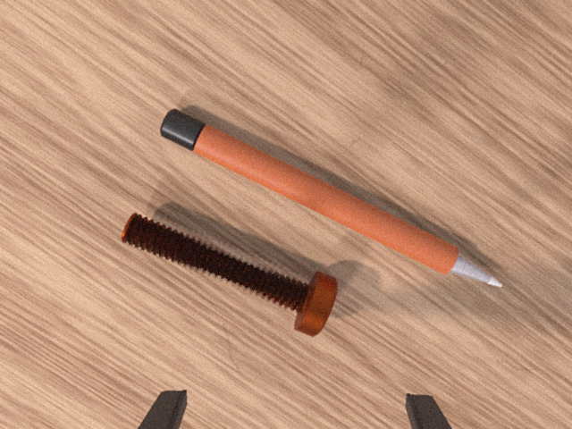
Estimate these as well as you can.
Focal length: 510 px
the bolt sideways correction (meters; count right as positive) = -0.008
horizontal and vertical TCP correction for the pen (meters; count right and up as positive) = [+0.008, +0.047]
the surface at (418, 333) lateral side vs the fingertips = right
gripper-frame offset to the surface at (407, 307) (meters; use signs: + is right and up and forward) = [+0.043, +0.001, +0.055]
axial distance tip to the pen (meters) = 0.046
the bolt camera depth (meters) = 0.180
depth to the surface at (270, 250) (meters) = 0.193
